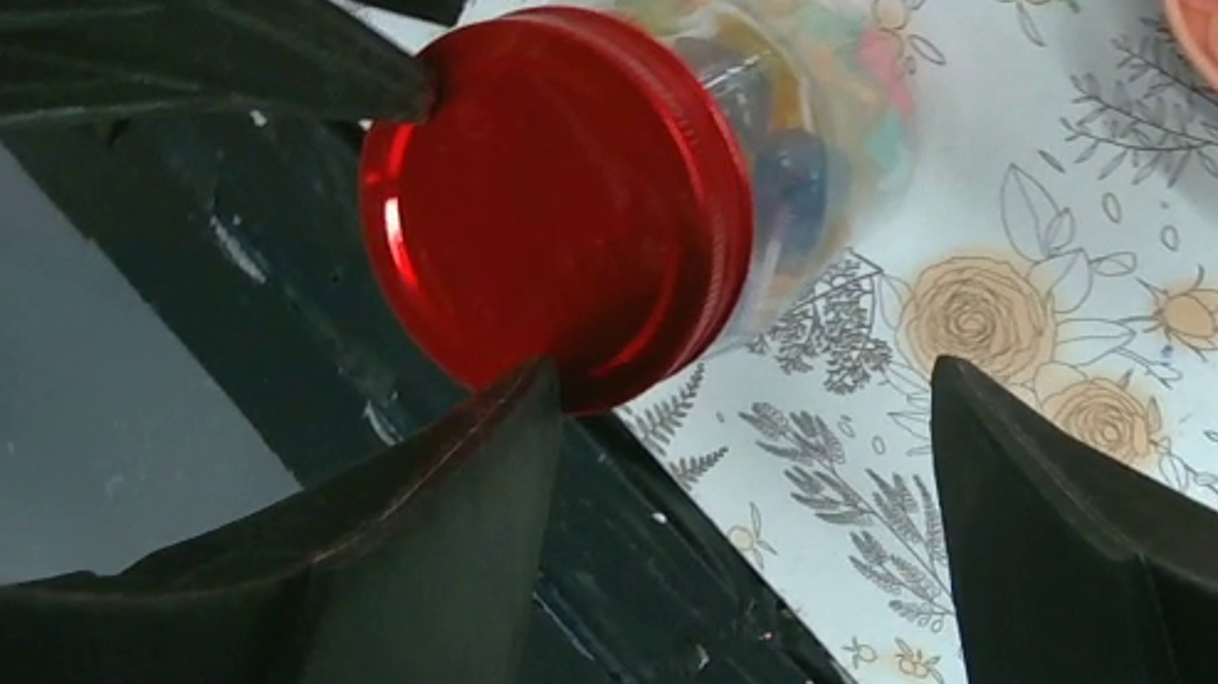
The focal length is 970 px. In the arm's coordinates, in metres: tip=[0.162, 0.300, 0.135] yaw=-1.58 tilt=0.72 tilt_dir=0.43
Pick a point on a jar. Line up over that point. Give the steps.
Jar: pixel (646, 159)
Spot straight below the gripper: (912, 227)
Gap right in the picture ≈ -0.011 m
Gap up in the picture ≈ 0.035 m
Picture right, in the arm's axes = (cos(yaw), sin(yaw)) = (cos(-1.58), sin(-1.58)) = (-0.009, -1.000)
Picture up, in the arm's axes = (-sin(yaw), cos(yaw)) = (1.000, -0.009)
Move = gap right · picture right + gap up · picture up = -0.011 · (-0.009, -1.000) + 0.035 · (1.000, -0.009) = (0.035, 0.011) m
Target = tip + move = (0.162, 0.300) + (0.035, 0.011) = (0.197, 0.311) m
Length of the move = √(0.035² + 0.011²) = 0.037 m
Lined up already (within 0.02 m)? 0.037 ≥ 0.02, so no
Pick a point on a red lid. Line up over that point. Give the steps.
Red lid: pixel (564, 218)
Spot straight below the gripper: (912, 227)
Gap right in the picture ≈ -0.024 m
Gap up in the picture ≈ 0.026 m
Picture right, in the arm's axes = (cos(yaw), sin(yaw)) = (cos(-1.58), sin(-1.58)) = (-0.009, -1.000)
Picture up, in the arm's axes = (-sin(yaw), cos(yaw)) = (1.000, -0.009)
Move = gap right · picture right + gap up · picture up = -0.024 · (-0.009, -1.000) + 0.026 · (1.000, -0.009) = (0.026, 0.024) m
Target = tip + move = (0.162, 0.300) + (0.026, 0.024) = (0.188, 0.324) m
Length of the move = √(0.026² + 0.024²) = 0.035 m
Lined up already (within 0.02 m)? 0.035 ≥ 0.02, so no
